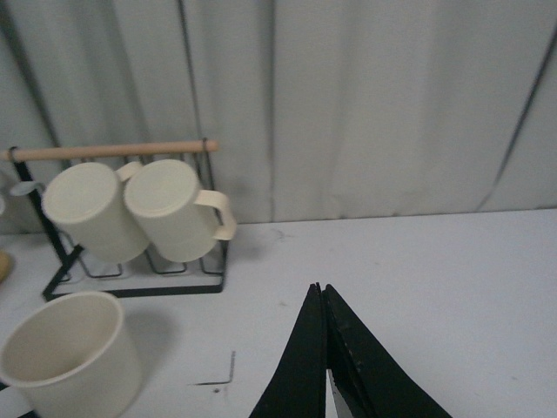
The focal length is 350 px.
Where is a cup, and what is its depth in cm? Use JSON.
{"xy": [165, 198], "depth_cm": 34.3}
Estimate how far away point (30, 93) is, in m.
0.425
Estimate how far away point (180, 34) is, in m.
0.372
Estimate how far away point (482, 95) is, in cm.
43.6
